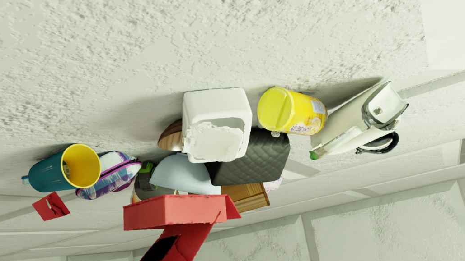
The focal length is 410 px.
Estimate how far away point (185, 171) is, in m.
0.83
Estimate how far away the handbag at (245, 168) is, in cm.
82.0
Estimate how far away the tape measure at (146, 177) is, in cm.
90.9
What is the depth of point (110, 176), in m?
0.83
